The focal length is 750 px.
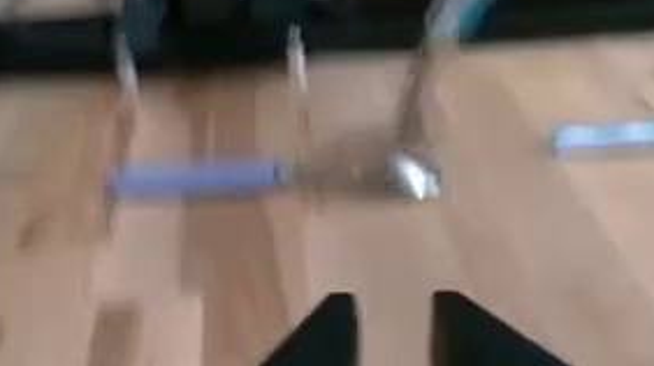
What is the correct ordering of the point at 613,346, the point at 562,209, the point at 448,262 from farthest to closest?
the point at 562,209
the point at 448,262
the point at 613,346

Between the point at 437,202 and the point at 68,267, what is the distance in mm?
171

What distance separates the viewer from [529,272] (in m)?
0.315

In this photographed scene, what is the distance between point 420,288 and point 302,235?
0.062 metres

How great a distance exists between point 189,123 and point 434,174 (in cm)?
14.8

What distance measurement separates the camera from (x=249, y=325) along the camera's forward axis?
0.294 m

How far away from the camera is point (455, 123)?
0.419 meters

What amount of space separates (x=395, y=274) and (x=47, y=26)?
0.327 m

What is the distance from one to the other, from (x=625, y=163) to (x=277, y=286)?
0.192m

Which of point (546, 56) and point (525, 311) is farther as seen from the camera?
point (546, 56)

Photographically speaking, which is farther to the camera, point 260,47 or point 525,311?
point 260,47

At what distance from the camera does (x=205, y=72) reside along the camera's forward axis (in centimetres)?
48.7

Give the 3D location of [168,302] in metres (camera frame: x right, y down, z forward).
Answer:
(-0.065, 0.049, 0.308)

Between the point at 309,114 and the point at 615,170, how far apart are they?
0.169 meters

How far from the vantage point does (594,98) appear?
1.438 ft

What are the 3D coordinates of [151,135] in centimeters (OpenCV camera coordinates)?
(-9.8, -2.6, 42.1)

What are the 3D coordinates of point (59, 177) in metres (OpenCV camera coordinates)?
(-0.139, -0.003, 0.390)

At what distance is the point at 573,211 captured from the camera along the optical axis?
0.349 m

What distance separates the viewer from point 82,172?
1.284 feet

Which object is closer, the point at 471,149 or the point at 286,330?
the point at 286,330

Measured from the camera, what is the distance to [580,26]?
50.8 centimetres

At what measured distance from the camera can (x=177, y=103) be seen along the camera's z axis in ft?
1.484

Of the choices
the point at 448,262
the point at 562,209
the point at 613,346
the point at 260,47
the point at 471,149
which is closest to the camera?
the point at 613,346
